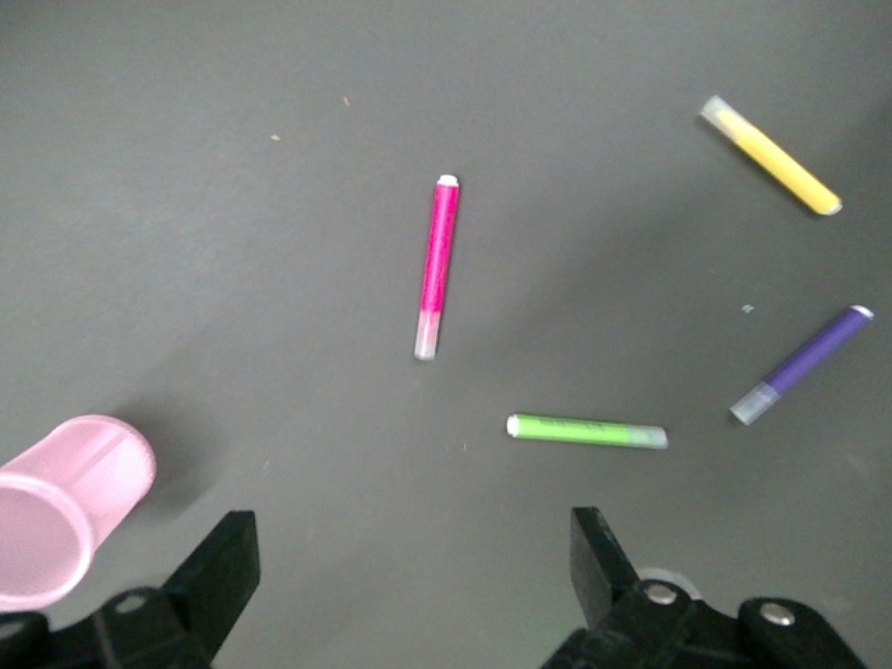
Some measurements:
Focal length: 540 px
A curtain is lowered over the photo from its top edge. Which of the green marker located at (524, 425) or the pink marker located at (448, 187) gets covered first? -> the pink marker
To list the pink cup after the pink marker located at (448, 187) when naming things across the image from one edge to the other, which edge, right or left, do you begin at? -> right
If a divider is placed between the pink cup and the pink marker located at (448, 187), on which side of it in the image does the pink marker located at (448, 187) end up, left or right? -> right
